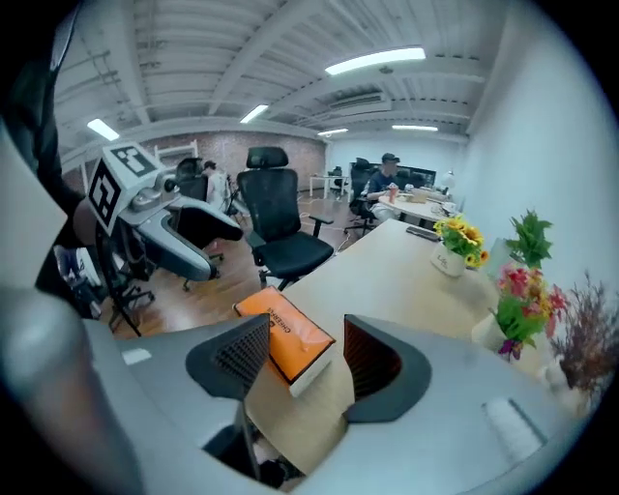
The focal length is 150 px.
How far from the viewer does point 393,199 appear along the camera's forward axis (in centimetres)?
126.9

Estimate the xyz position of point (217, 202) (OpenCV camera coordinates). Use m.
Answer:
(-1.555, -0.721, 2.219)

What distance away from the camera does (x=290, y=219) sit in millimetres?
1325

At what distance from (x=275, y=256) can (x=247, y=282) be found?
0.760m

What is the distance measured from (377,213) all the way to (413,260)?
60.75 inches

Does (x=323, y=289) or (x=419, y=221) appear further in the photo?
(x=419, y=221)

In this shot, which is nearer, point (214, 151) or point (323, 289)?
point (323, 289)

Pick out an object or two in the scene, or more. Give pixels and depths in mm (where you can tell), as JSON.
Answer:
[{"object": "pack", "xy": [285, 341], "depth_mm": 173}, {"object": "person", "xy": [387, 185]}]

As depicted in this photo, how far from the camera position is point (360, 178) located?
82.26 inches

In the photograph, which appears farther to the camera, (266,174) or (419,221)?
(419,221)

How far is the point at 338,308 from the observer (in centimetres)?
30.9

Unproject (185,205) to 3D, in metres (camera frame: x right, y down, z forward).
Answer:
(-0.172, -0.055, 0.166)

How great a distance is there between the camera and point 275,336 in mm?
179

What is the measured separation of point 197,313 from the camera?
3.839 ft

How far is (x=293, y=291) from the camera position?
35.9cm

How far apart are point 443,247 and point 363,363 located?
1.704 ft

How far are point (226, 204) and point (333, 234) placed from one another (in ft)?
6.555

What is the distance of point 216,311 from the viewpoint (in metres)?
1.212
